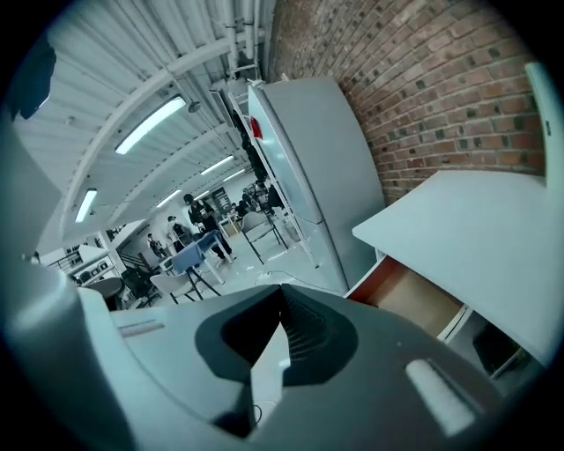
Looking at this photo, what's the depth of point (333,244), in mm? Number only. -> 761
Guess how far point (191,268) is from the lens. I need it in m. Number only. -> 1.419
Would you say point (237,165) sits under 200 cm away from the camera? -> nope
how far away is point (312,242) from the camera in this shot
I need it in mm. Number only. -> 1054
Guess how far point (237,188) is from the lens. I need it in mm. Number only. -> 4478
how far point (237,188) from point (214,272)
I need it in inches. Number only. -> 128.3
